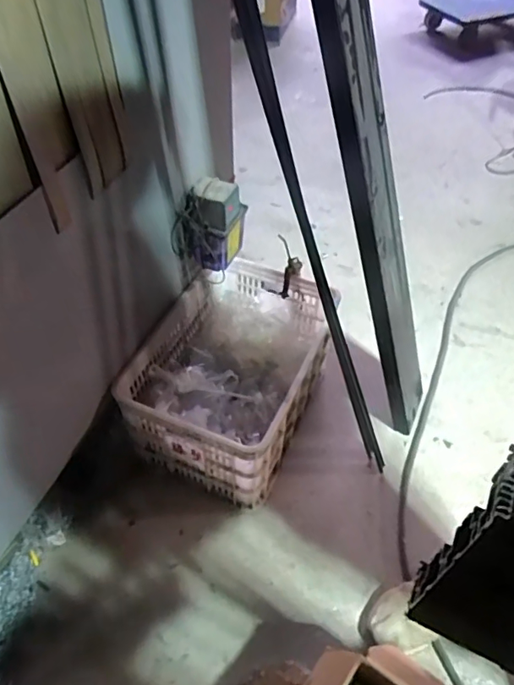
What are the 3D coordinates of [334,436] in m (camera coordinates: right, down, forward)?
(0.204, 0.250, 1.353)

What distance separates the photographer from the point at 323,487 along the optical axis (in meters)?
1.269

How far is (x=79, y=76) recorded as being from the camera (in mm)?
749

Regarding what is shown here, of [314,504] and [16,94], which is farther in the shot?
[314,504]

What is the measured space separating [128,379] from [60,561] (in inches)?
17.01

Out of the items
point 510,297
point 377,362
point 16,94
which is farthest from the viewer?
point 510,297

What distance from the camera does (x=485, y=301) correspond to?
67.62 inches

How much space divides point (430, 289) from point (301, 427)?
2.359 feet

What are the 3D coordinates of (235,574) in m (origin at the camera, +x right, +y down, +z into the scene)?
(-0.047, 0.508, 1.102)

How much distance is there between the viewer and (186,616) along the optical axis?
1046 millimetres

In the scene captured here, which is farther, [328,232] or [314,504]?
[328,232]

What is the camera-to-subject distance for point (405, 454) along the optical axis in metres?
1.322

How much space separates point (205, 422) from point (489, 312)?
40.90 inches

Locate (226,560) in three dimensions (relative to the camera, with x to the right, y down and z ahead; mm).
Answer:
(-69, 485, 1123)

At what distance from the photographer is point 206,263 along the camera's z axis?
128.0 centimetres

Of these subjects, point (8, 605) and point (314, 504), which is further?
point (314, 504)

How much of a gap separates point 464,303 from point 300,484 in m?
0.869

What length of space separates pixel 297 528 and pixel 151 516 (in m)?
0.349

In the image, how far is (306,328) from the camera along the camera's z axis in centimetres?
141.8

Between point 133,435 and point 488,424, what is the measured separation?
950 millimetres

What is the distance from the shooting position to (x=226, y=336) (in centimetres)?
141.6

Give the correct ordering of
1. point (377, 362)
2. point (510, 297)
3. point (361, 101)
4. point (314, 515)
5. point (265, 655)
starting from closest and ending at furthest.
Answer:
point (361, 101) < point (265, 655) < point (314, 515) < point (377, 362) < point (510, 297)

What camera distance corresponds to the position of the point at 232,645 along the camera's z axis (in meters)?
1.010
